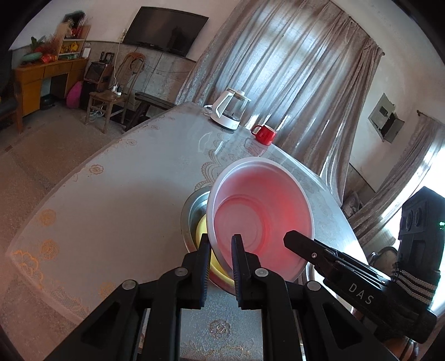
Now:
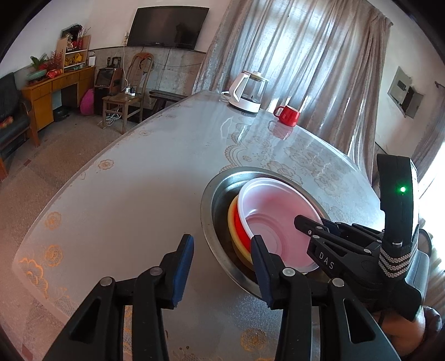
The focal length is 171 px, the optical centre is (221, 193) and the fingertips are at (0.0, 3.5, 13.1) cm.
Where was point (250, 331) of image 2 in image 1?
[217, 321]
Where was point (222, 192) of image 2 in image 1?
[197, 206]
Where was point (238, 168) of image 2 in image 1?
[212, 184]
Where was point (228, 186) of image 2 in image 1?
[202, 201]
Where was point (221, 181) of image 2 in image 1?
[197, 197]
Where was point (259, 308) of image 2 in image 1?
[225, 303]
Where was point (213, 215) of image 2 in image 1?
[190, 225]
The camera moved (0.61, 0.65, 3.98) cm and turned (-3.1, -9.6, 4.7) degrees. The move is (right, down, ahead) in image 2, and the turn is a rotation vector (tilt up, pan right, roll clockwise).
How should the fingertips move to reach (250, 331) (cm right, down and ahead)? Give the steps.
Same point in image 1: (217, 321)
Lens distortion: too large to triangulate
Depth by eye: about 12.3 cm
Right of the camera: about 2.8 cm
Down from the camera: about 13.2 cm
Offset = (right, down, depth) - fingertips = (2.8, 13.2, 12.3) - (0.0, 3.5, 13.1) = (2.8, 9.7, -0.8) cm
Would closing now pinch that exact spot? no
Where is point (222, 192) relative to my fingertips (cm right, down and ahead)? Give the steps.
Same point in image 1: (197, 206)
Lens distortion: small
Without the rotation = (197, 206) rotated by (3.1, 9.6, -4.7) degrees = (227, 197)
Disparity in x = 227 - 222 = 5 px, too small to triangulate
Depth by eye: about 17.8 cm
Right of the camera = (x - centre x) * depth / focal length = (222 - 221) * 17.8 / 171 = 0.1 cm
Down from the camera = (y - centre y) * depth / focal length = (192 - 193) * 17.8 / 171 = -0.1 cm
Offset = (right, down, depth) - fingertips = (0.1, -0.1, 17.8) - (0.0, 3.5, 13.1) = (0.1, -3.6, 4.7) cm
Would closing now pinch that exact spot? no
